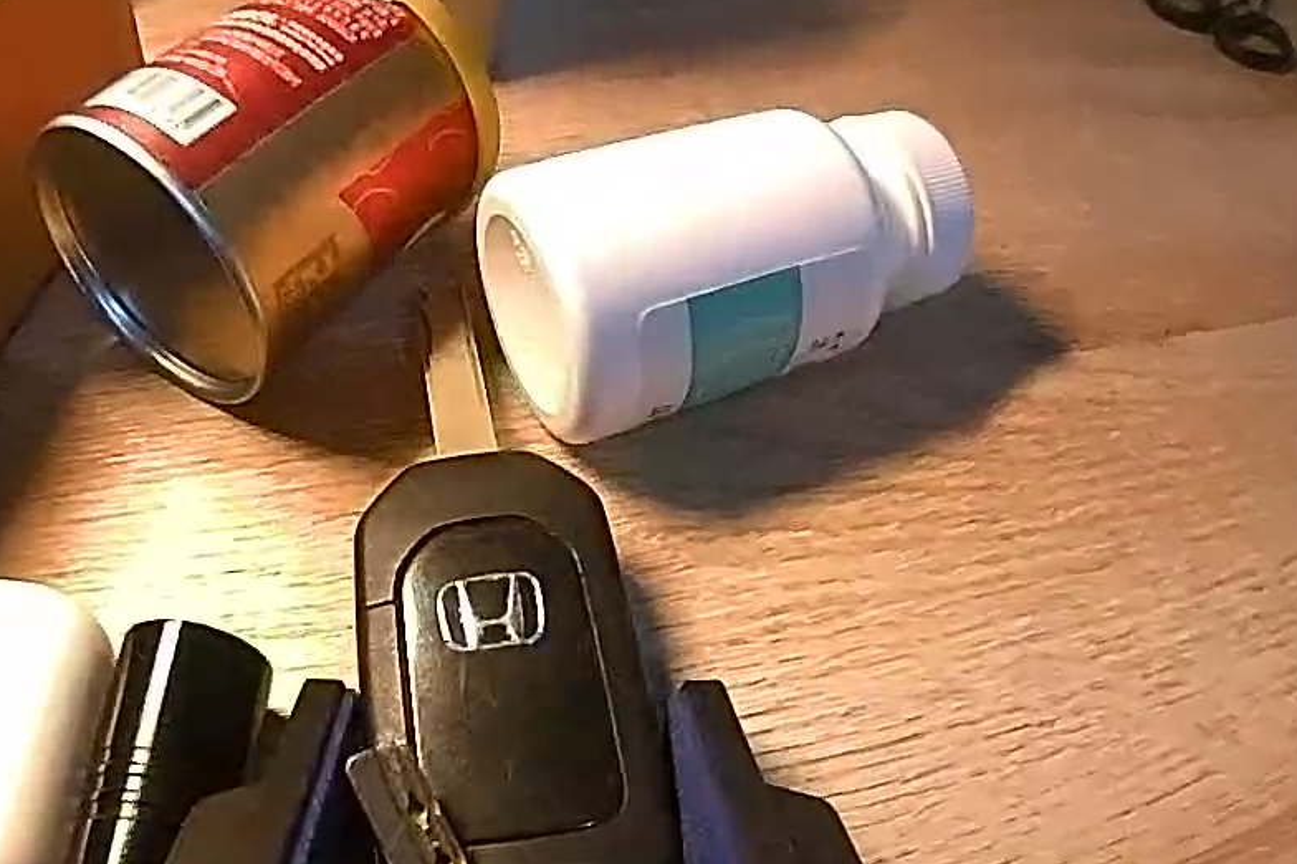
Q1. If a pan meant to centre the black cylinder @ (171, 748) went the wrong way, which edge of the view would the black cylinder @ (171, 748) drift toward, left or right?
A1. left

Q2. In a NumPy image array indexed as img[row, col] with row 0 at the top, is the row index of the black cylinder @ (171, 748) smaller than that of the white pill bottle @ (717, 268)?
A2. no

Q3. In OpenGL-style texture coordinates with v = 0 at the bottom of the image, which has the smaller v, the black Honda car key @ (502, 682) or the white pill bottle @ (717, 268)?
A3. the black Honda car key

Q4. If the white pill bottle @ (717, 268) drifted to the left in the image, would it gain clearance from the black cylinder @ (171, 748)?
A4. no

